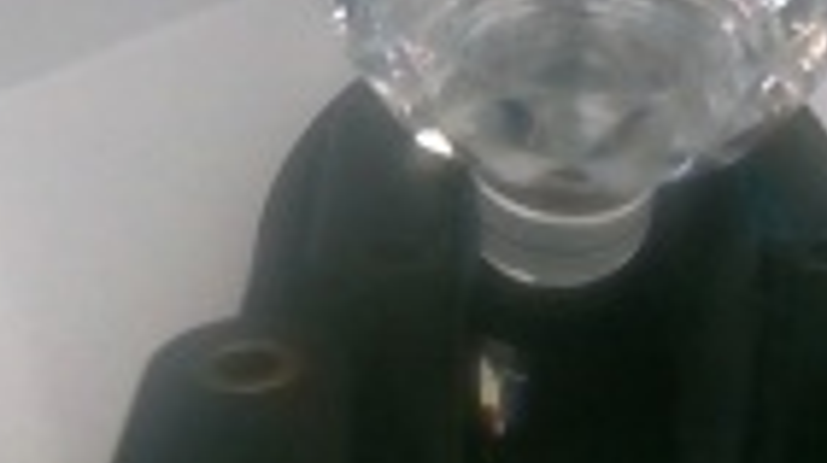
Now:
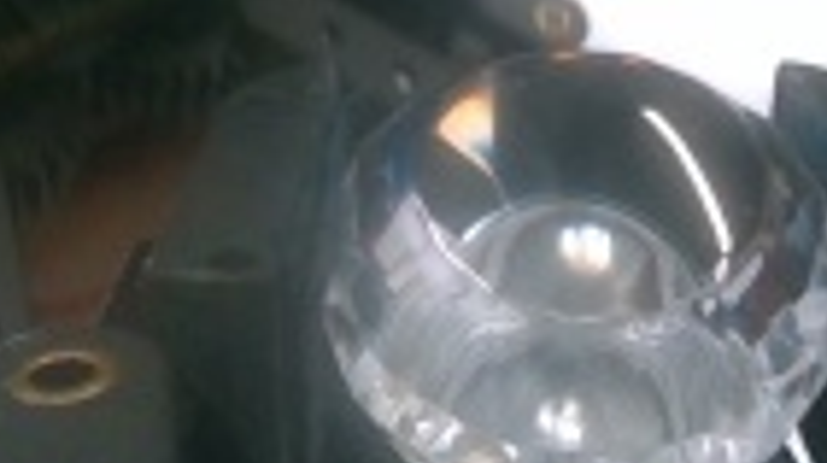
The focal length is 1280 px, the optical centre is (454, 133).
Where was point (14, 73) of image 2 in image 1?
out of view
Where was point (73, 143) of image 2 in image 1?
out of view
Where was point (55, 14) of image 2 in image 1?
out of view
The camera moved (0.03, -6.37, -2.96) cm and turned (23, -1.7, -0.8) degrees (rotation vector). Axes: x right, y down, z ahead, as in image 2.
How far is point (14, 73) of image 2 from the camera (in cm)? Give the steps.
Match in image 1: out of view, so can't triangulate
Depth by eye ≈ 15.5 cm
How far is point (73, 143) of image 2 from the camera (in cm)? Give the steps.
Match in image 1: out of view, so can't triangulate
Depth by eye ≈ 16.8 cm
